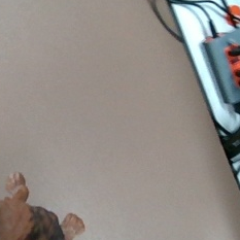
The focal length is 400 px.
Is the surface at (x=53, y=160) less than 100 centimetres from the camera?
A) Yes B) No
A) Yes
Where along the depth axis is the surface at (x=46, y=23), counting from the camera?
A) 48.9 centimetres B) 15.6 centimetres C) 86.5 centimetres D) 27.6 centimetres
A) 48.9 centimetres
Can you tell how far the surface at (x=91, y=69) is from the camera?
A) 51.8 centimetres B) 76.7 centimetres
A) 51.8 centimetres
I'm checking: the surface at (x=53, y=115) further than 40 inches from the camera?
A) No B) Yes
A) No
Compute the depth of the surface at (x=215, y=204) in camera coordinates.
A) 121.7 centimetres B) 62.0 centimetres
B) 62.0 centimetres
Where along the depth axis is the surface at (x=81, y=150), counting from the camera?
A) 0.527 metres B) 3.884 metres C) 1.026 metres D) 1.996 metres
A) 0.527 metres
